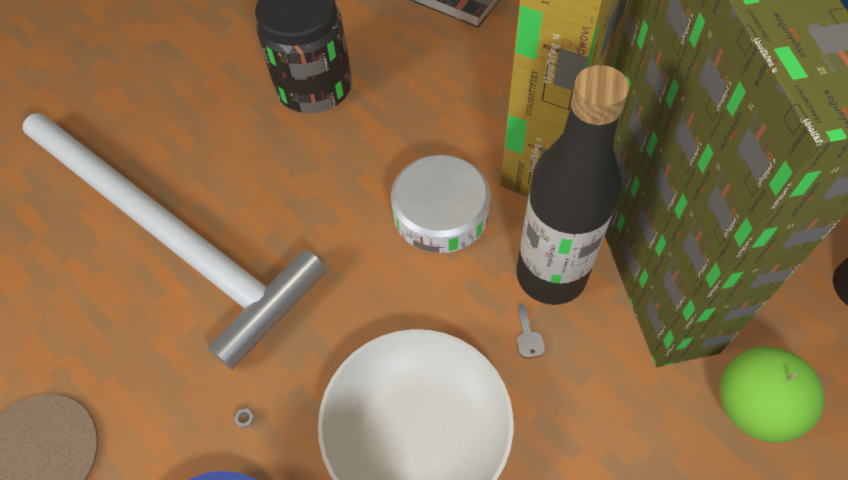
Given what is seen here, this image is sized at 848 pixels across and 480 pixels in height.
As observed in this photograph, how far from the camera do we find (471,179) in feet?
2.011

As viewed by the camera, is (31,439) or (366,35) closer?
(31,439)

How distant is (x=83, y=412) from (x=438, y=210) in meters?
0.321

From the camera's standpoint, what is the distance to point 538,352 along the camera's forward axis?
56.6cm

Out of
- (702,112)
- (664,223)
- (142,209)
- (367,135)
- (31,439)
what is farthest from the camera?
(367,135)

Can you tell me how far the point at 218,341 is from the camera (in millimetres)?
556

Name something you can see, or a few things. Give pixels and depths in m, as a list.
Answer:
- can (440, 203): 0.602 m
- bottle (573, 192): 0.459 m

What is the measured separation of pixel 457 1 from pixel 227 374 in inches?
17.50

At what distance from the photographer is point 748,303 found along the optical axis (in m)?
0.475

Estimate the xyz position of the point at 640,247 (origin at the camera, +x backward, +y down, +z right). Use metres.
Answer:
(-0.543, 0.006, 0.164)

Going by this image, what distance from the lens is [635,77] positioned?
0.491m

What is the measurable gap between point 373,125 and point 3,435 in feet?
1.323

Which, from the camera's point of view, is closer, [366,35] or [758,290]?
[758,290]

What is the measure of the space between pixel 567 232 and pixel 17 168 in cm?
52.3

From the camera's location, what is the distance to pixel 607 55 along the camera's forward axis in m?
0.557

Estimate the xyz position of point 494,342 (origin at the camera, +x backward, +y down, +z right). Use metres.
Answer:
(-0.575, 0.082, 0.057)

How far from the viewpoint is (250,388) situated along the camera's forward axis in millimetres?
562

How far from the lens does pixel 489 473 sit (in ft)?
1.652
